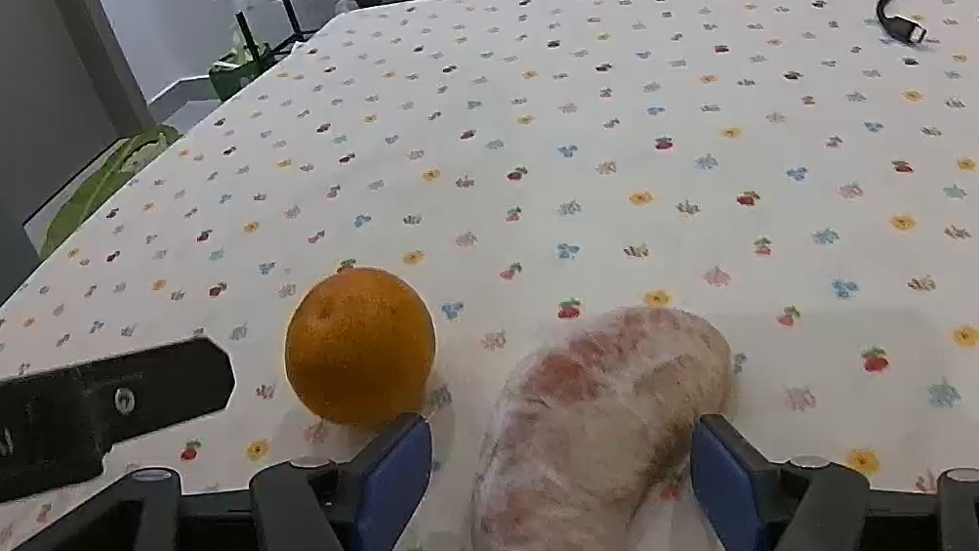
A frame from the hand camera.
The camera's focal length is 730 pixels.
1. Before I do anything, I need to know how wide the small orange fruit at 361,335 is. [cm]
3.9
